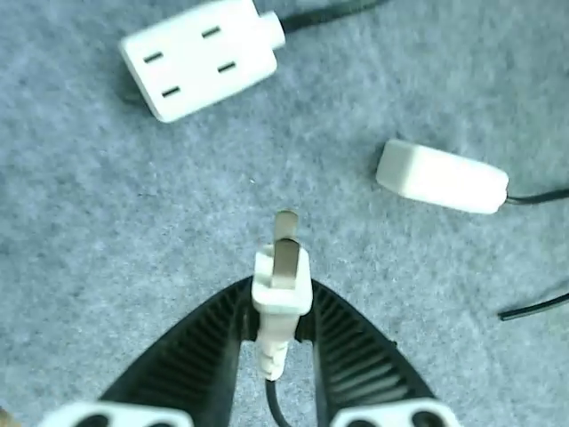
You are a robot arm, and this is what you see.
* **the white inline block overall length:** 54 mm
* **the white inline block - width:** 21 mm
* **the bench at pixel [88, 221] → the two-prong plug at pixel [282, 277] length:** 89 mm
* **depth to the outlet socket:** 135 mm
